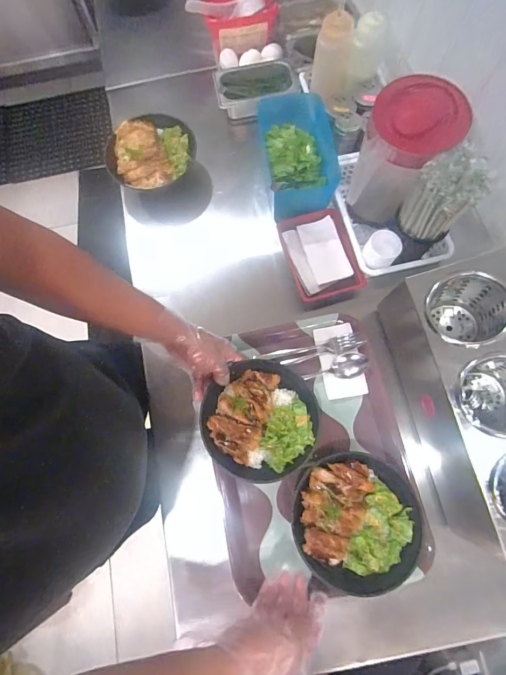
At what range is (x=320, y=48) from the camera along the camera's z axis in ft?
2.19

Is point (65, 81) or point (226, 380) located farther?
point (65, 81)

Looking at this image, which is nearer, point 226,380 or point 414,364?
point 226,380

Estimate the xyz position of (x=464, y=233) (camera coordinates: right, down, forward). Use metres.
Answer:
(0.367, -0.180, 0.631)

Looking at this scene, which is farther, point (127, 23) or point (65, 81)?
point (65, 81)

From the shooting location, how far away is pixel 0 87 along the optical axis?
5.776ft

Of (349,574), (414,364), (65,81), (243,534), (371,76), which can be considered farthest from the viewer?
(65,81)

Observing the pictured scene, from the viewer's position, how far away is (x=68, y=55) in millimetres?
1670

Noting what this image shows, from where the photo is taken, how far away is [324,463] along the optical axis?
1.777 ft

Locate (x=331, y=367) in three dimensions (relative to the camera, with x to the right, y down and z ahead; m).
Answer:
(0.137, 0.053, 0.627)

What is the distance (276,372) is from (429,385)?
11.38 inches

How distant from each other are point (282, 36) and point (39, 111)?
1550mm

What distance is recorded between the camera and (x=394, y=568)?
50.1 centimetres

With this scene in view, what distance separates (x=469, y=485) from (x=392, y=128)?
58.7 cm

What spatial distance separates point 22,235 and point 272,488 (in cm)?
51.4

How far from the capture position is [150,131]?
2.327 ft

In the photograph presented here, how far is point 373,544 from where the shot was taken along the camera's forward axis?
51.2 centimetres

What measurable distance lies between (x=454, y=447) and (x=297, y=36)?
919 millimetres

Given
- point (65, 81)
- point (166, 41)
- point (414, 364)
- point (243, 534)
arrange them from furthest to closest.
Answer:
1. point (65, 81)
2. point (166, 41)
3. point (414, 364)
4. point (243, 534)

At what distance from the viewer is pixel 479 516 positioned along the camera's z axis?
0.60 m

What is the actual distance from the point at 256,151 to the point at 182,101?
28.2cm

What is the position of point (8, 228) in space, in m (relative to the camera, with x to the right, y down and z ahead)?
(-0.275, -0.122, 0.379)

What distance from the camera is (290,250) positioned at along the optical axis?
2.264 ft
